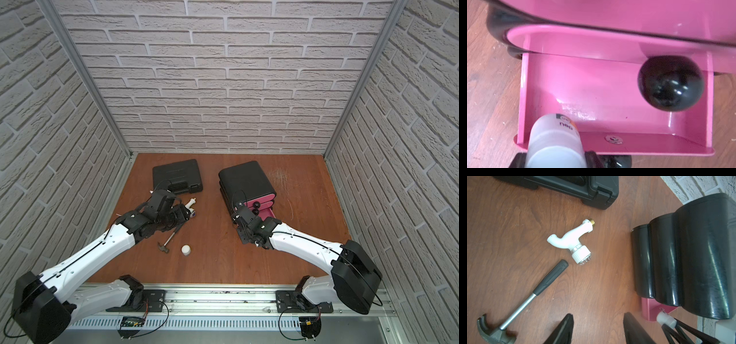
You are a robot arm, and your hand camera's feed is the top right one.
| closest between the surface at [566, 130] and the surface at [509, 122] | surface at [566, 130] |
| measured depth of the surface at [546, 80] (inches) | 5.9 |
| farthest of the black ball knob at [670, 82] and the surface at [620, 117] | surface at [620, 117] |
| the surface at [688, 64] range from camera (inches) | 3.7 |
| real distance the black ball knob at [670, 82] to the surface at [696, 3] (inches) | 1.8 |
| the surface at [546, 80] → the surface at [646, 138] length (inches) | 4.6 |
